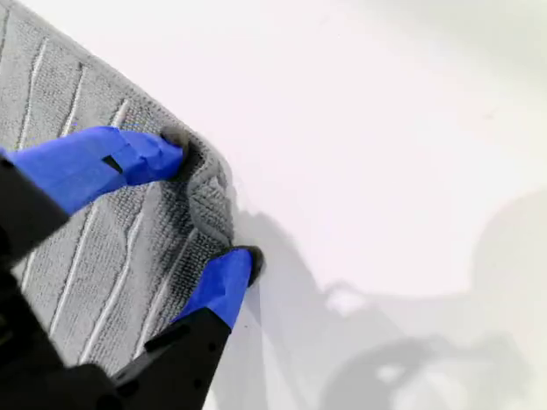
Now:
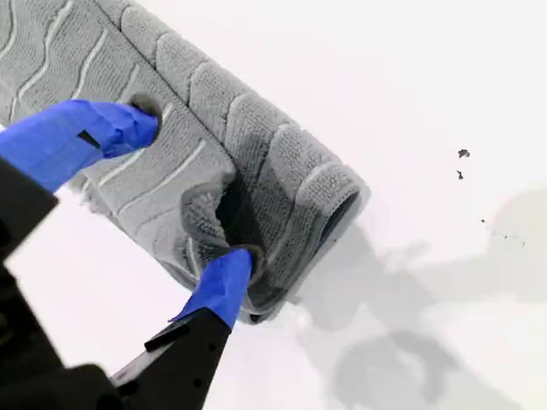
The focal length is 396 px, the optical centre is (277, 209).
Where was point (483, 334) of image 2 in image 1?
out of view
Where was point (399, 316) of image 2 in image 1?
out of view
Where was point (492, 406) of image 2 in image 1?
out of view
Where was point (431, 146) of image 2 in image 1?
out of view
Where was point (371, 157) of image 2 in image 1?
out of view
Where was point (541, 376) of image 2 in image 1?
out of view
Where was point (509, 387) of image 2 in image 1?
out of view
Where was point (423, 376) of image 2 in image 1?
out of view
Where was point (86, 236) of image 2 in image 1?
out of view
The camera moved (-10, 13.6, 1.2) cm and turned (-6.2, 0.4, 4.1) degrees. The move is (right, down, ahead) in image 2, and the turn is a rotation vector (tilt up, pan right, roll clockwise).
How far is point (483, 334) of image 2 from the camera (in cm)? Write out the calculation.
In image 1: out of view, so can't triangulate
Depth ≈ 17.5 cm
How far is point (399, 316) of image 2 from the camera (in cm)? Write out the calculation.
In image 1: out of view, so can't triangulate
Depth ≈ 19.0 cm
